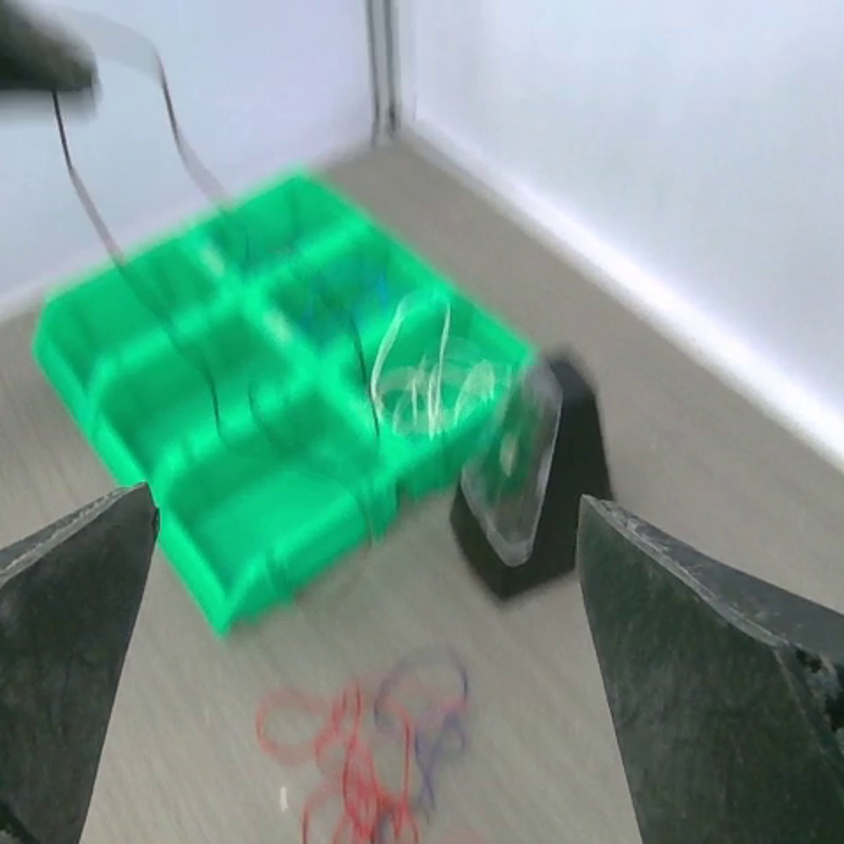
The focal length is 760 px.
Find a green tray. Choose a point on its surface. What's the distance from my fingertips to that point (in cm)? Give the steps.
Where the fingertips would meet: pixel (361, 510), depth ≈ 14.9 cm
Green tray: pixel (261, 299), depth ≈ 67.7 cm
Forward = object depth - fingertip depth = 67.7 - 14.9 = 52.8 cm
Right of the fingertips ≈ -10.0 cm
Down from the fingertips ≈ -12.8 cm
Total distance = √(forward² + right² + down²) = √(52.8² + (-10.0)² + (-12.8)²) = 55.2 cm
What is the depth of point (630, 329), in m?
0.731
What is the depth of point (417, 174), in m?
0.897
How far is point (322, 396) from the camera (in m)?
0.616
